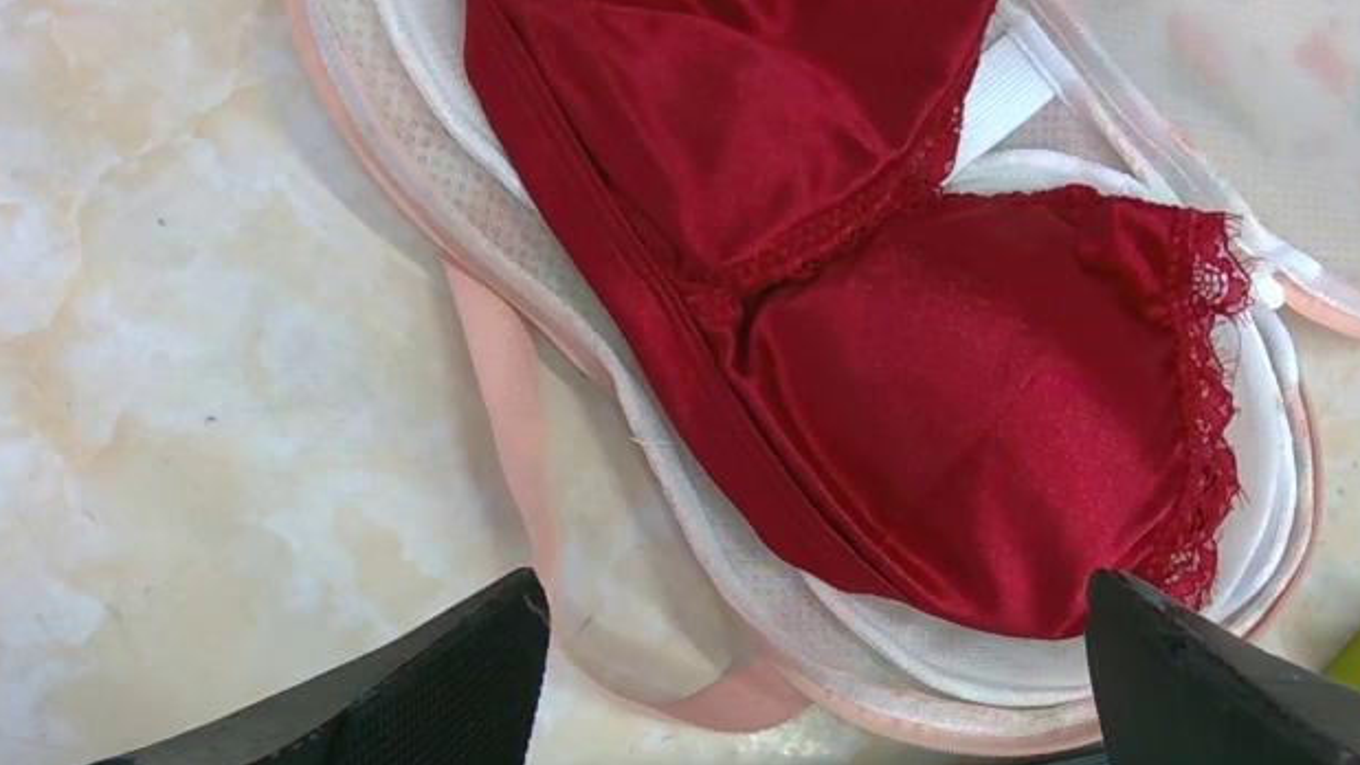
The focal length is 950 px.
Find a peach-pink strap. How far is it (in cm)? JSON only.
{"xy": [745, 702], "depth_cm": 25.1}
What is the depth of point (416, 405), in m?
0.24
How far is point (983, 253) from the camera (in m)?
0.24
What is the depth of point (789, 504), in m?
0.23
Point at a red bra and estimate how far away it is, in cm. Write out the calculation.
Location: (928, 352)
Edges: (596, 292), (1246, 292)
Span in the image = 1246 - 596 = 650 px
Physical span ~ 17.3 cm
Distance = focal length * physical span / span in the image = 950 * 17.3 / 650 = 25.3 cm
